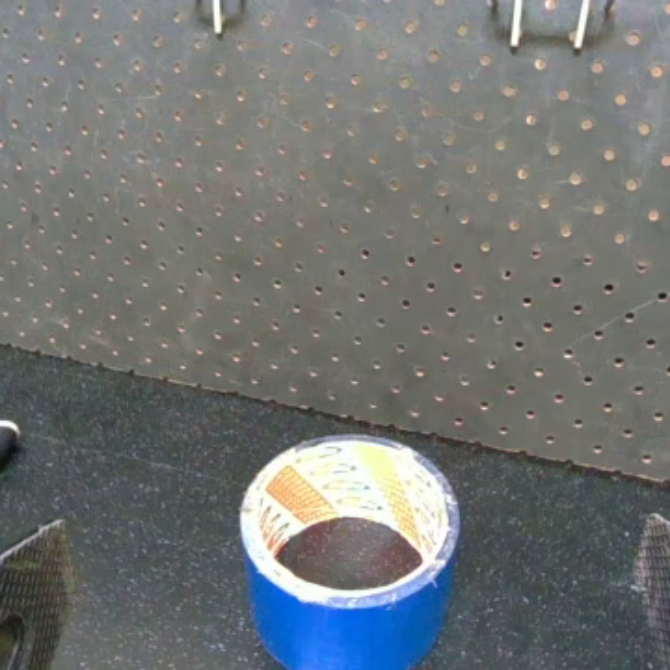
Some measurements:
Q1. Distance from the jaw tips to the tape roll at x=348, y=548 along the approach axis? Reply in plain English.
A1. Something like 5.4 inches.

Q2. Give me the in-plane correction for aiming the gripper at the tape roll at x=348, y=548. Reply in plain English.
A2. Move 0.2 inches left and 6.0 inches down to align with the tape roll at x=348, y=548.

